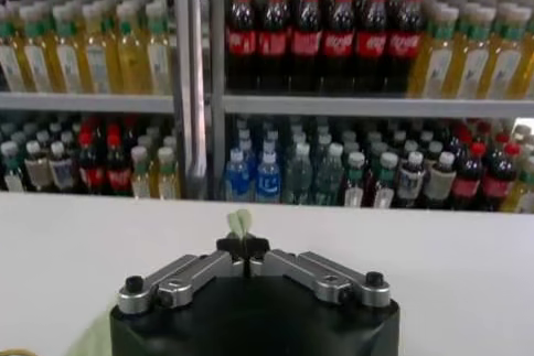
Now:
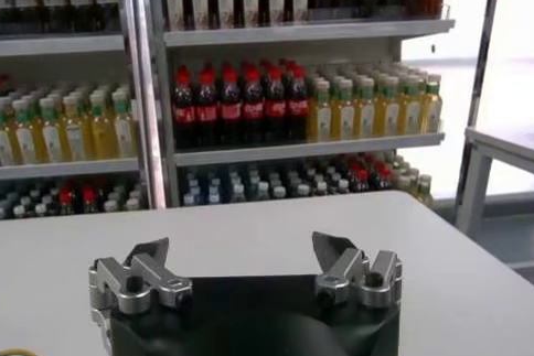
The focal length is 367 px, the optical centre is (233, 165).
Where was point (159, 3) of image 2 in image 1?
out of view
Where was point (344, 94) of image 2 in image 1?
[478, 30]
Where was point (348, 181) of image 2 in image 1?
[453, 155]
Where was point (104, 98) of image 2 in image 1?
[135, 12]
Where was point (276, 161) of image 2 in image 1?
[356, 118]
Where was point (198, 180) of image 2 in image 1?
[250, 130]
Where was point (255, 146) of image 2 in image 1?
[333, 95]
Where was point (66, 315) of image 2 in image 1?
out of view
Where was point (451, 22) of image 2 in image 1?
out of view
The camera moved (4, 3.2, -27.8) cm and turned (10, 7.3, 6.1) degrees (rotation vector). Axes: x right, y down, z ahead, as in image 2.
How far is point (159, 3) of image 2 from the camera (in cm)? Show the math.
Same point in image 1: out of view, so can't triangulate
Depth ~ 99.0 cm
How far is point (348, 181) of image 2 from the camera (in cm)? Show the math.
Same point in image 1: (453, 155)
Lens distortion: small
Corrected for the turn = (453, 155) rotated by (-10, -7.3, -6.1) degrees = (396, 198)
Disparity in x = 396 - 348 = 48 px
Pixels from centre = 396 - 233 = 163 px
Depth = (focal length * move right - pixels from centre * move ahead) / disparity = (367 * 4 - 163 * (-27.8)) / 48 = (1468 - (-4531.4)) / 48 = 5999.4 / 48 = 125.0 cm
